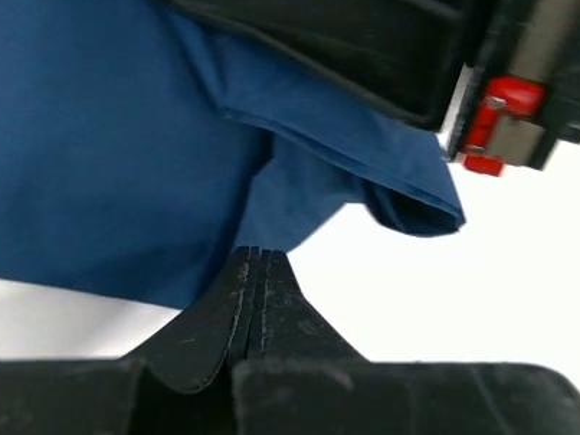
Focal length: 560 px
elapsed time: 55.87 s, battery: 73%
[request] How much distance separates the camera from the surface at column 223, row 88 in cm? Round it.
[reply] approx. 14 centimetres
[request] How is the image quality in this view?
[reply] The picture is somewhat soft and blurry, and the white surface looks very bright.
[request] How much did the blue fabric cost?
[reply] I can't tell from the photo.
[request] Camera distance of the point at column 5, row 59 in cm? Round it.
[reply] approx. 12 centimetres
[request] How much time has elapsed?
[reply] The elapsed time is 55.87 s.
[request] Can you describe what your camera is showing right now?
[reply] A piece of dark blue fabric with a folded-over part lies on a white surface, with black gripper parts at the bottom and a black object with a red piece at the upper right.
